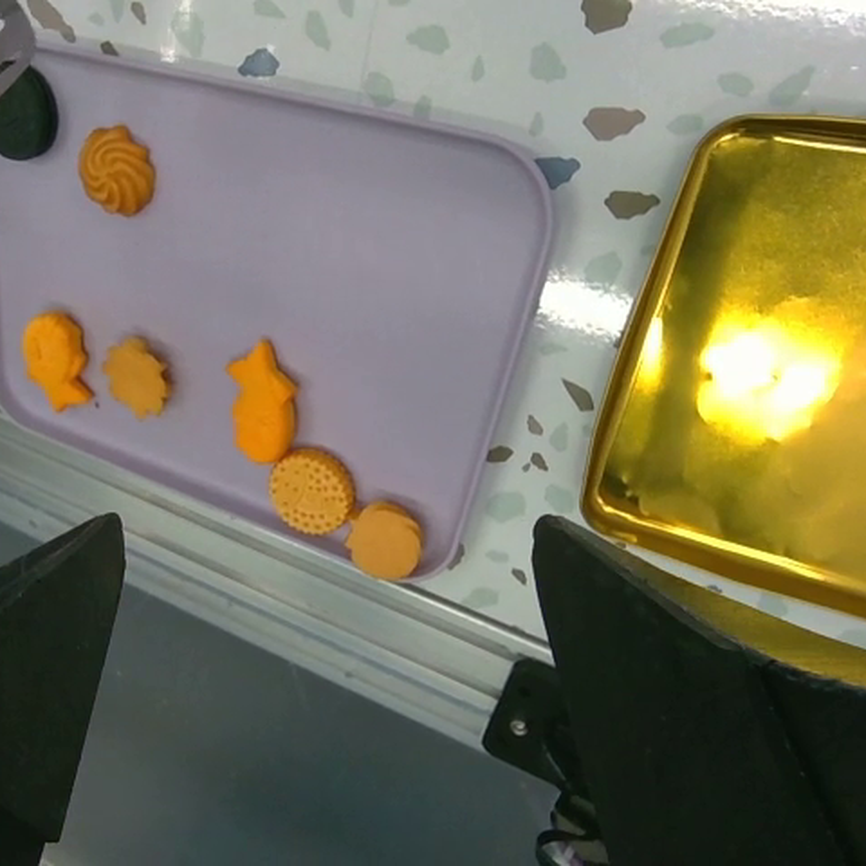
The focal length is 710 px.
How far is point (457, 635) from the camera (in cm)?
38.8
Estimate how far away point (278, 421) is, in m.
0.356
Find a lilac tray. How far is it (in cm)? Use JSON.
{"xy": [374, 242], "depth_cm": 31.5}
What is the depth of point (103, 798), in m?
0.611
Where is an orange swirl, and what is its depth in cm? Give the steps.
Location: (116, 170)
Endpoints: (117, 127), (117, 211)
Apparent size = 211 - 127 = 84 px
True size ≈ 3.9 cm
Depth = focal length × true size / apparent size = 710 × 3.9 / 84 = 33.0 cm
